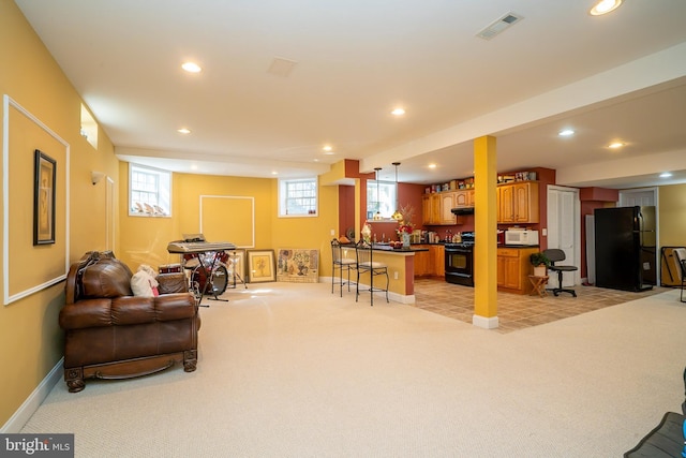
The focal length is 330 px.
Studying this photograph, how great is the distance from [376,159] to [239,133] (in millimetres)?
2565

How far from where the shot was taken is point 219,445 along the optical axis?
1.88 metres

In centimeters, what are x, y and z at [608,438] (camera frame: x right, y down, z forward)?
(159, 126, 195)

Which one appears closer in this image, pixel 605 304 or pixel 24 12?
pixel 24 12

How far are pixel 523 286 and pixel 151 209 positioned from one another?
7585 mm

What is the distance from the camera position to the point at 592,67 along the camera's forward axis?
289 cm

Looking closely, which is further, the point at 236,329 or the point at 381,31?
the point at 236,329

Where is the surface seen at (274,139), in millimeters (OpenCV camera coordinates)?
(-1089, -1424, 5203)

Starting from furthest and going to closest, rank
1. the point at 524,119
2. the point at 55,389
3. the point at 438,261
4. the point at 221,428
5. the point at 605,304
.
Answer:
1. the point at 438,261
2. the point at 605,304
3. the point at 524,119
4. the point at 55,389
5. the point at 221,428

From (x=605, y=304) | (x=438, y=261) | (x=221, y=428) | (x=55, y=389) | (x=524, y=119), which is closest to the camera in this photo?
(x=221, y=428)

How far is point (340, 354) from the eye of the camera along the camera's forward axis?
3273mm

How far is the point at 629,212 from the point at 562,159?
2171 millimetres

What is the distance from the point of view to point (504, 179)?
713cm

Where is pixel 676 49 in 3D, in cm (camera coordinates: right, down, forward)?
(264, -142, 257)

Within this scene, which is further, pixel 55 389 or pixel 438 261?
pixel 438 261

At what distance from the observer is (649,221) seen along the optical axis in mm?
7121

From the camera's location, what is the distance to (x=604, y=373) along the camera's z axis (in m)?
2.84

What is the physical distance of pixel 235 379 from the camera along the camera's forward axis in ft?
9.00

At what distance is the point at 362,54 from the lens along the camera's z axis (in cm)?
269

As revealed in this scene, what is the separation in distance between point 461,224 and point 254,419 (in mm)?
7392

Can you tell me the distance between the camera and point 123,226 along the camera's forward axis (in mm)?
5992

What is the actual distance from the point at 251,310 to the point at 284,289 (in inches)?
73.0

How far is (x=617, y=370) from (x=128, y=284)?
15.0ft
